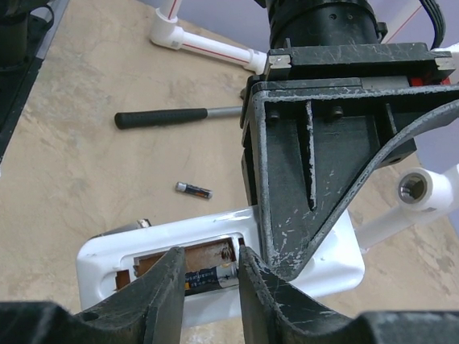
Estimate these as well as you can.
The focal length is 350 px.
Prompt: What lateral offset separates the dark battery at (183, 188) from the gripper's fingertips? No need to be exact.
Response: Should be 3 cm to the left.

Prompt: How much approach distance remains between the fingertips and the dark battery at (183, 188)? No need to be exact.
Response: About 19 cm, forward only.

